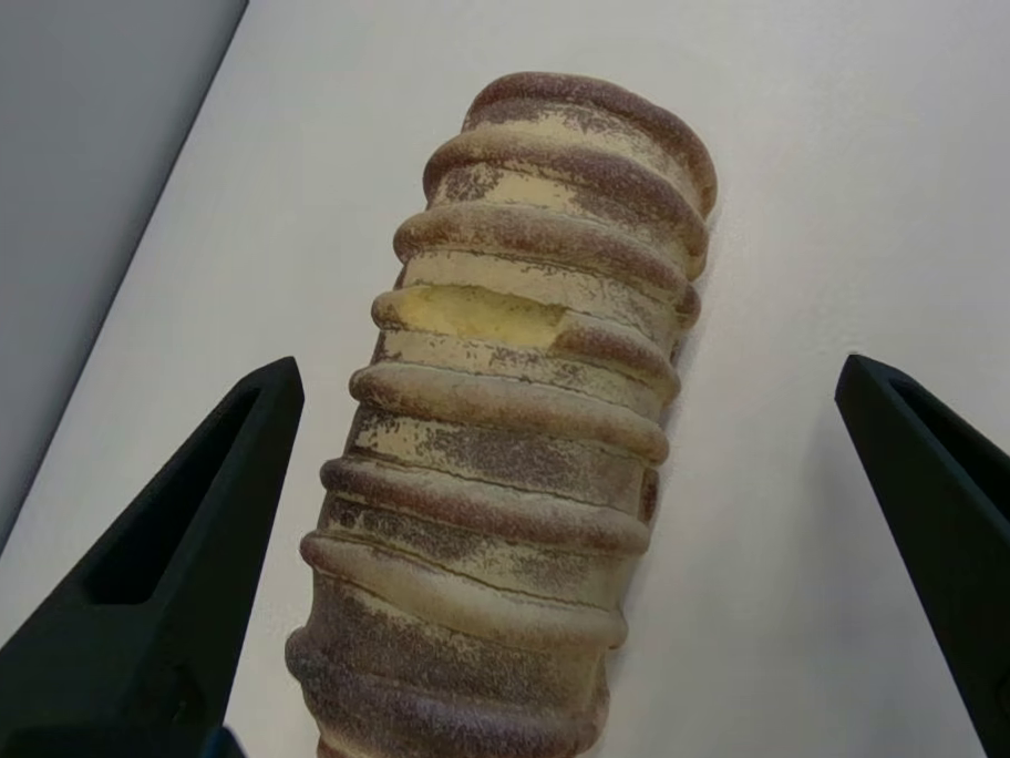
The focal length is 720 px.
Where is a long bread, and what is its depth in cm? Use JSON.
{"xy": [516, 443], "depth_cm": 12.7}
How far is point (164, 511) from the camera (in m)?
0.086
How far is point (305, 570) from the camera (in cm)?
18.5
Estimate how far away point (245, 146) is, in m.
0.214
